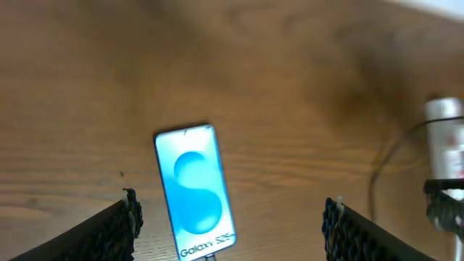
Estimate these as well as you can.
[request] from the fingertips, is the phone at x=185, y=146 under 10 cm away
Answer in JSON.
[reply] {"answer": false}
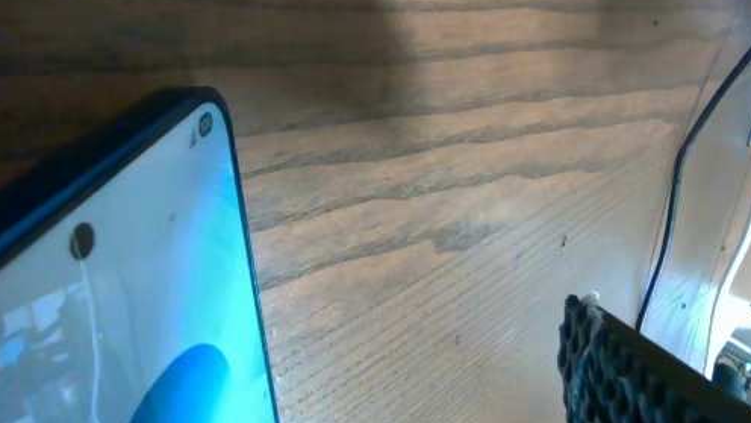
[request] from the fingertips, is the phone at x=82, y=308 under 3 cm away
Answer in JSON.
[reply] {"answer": false}
